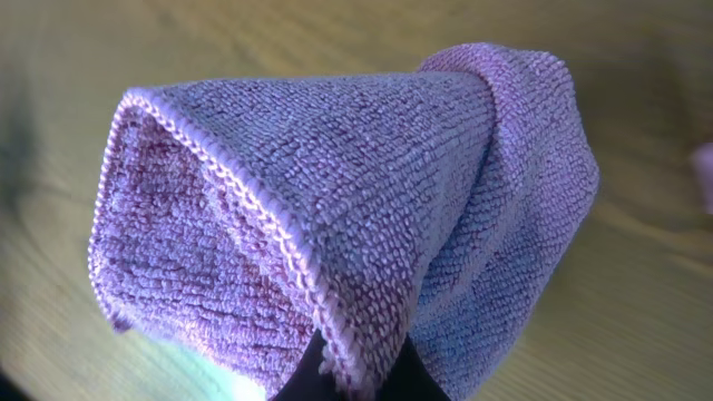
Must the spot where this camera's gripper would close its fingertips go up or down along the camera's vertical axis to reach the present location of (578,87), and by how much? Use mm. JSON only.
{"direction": "up", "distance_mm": 108}

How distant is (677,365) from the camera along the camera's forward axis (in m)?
0.221

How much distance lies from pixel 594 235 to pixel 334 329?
0.231 m

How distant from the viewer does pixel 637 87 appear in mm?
227

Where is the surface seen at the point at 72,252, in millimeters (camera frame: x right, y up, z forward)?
(-265, -51, 339)

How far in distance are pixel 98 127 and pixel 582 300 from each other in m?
0.418

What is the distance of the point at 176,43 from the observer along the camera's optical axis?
0.310 meters

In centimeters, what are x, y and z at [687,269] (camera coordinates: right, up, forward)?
(20.5, -4.3, 22.0)

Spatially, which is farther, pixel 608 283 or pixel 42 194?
pixel 42 194

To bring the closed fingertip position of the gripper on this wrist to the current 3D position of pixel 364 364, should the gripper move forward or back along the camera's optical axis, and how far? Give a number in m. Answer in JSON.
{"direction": "back", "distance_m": 0.032}

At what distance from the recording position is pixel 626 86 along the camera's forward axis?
22.8 cm

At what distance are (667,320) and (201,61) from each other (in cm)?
38.5

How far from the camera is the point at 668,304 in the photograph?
0.728 ft

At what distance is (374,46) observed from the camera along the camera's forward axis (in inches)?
10.56

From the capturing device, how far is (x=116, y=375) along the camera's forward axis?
12.85 inches

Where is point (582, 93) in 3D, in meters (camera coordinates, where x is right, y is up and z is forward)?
(0.150, 0.069, 0.235)

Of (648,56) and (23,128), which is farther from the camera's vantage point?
(23,128)

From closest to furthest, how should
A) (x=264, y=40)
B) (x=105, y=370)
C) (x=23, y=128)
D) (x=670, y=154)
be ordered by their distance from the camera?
(x=670, y=154) < (x=264, y=40) < (x=105, y=370) < (x=23, y=128)

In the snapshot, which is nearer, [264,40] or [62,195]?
[264,40]

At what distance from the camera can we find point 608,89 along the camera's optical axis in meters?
0.231

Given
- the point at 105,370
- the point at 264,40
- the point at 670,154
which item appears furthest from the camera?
the point at 105,370

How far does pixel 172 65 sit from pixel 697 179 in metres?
0.393

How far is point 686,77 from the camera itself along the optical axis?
22.1cm

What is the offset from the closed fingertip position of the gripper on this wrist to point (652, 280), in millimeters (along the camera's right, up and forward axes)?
(188, -16, 130)

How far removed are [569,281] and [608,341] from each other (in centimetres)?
4.4

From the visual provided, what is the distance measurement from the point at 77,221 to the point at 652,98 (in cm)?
46.9

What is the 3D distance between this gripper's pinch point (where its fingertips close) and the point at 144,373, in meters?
0.315
